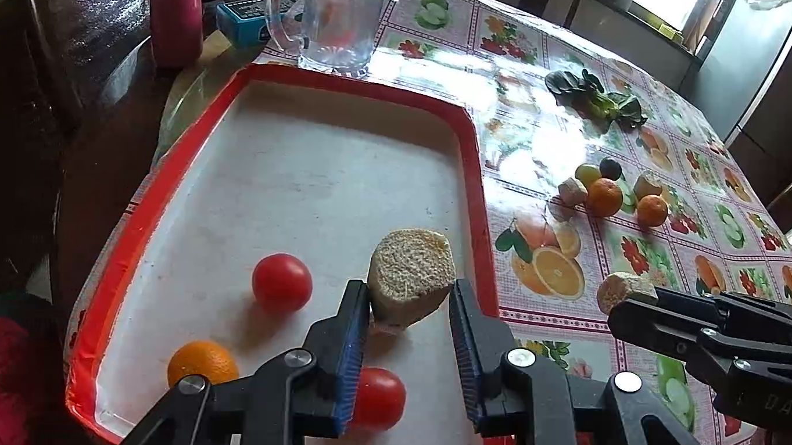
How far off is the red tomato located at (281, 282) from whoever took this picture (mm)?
Estimated at 165 mm.
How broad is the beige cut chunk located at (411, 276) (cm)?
About 2.8 cm, judging by the image.
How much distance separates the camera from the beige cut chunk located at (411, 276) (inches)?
Approximately 4.3 in.
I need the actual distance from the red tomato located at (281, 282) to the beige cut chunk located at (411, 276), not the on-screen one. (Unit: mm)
Looks like 86 mm.
